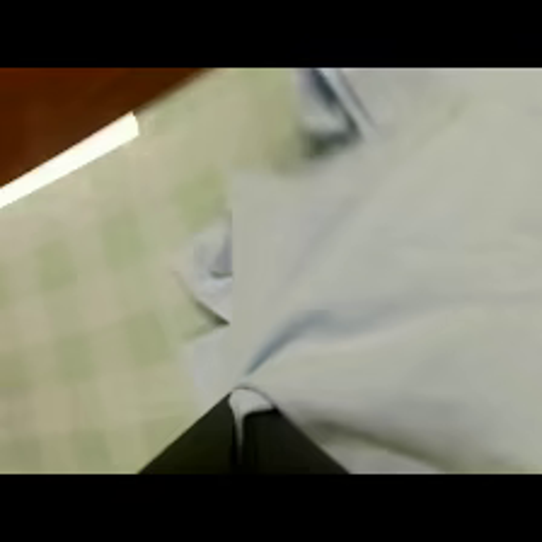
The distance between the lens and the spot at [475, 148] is 32.0 cm.
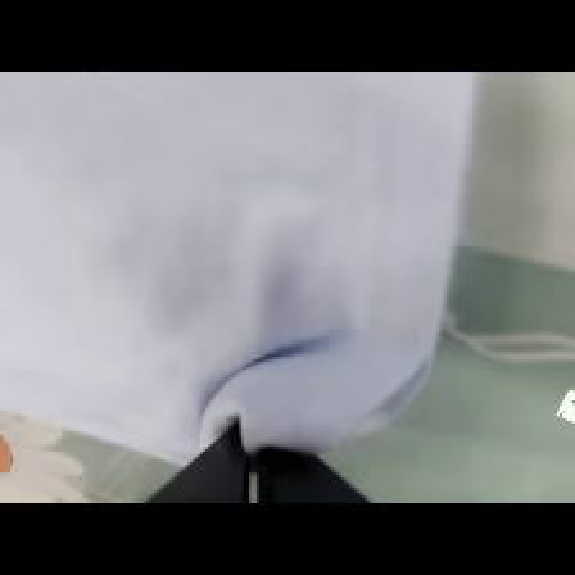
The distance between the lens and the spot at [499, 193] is 12.5 cm.
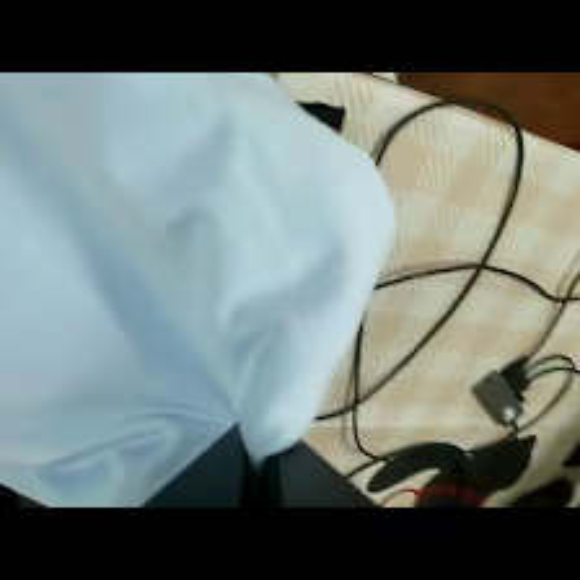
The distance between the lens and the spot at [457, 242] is 48.9 cm.
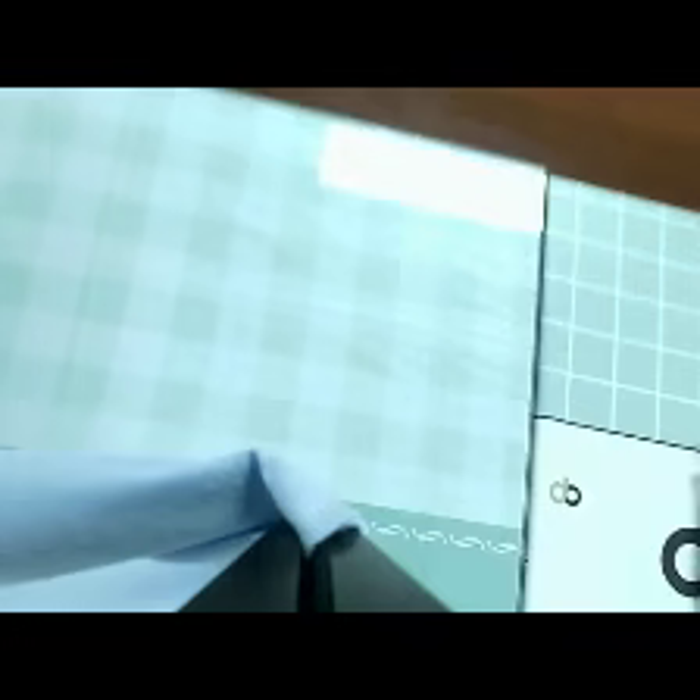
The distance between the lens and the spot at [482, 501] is 64.9 cm.
